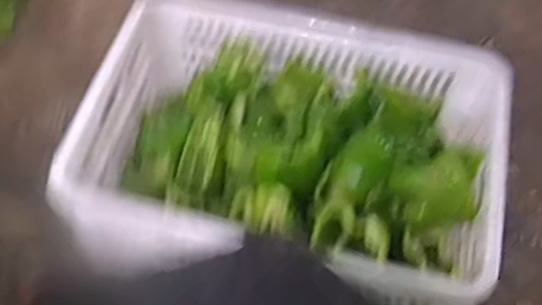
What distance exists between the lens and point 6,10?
1.253 meters

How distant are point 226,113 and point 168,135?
0.301ft

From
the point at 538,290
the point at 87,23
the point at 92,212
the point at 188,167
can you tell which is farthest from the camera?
the point at 87,23

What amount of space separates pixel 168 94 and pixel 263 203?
0.316 metres

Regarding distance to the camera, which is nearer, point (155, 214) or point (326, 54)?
point (155, 214)

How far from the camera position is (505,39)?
137.4cm

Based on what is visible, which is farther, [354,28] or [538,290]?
[538,290]

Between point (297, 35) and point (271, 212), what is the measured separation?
0.947 feet

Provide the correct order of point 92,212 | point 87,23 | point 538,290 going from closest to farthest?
point 92,212
point 538,290
point 87,23

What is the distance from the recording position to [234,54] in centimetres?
95.1

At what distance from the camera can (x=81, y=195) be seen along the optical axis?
2.588ft

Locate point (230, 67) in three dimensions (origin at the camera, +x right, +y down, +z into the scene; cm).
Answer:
(-6.0, -12.4, 92.9)

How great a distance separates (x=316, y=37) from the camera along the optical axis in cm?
95.7

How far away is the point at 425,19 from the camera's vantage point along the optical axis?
4.780 ft

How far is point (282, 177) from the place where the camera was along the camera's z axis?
850mm

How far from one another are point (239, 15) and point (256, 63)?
0.076 meters

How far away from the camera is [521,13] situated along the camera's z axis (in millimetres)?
1285

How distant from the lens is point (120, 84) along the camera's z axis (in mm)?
904

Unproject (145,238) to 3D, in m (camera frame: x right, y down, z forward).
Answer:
(-0.160, 0.110, 0.804)

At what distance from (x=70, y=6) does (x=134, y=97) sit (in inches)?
20.70

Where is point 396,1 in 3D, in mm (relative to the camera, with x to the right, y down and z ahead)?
(285, -343, 1453)

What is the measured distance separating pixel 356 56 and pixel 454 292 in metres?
0.382

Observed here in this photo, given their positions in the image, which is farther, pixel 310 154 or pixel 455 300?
pixel 310 154
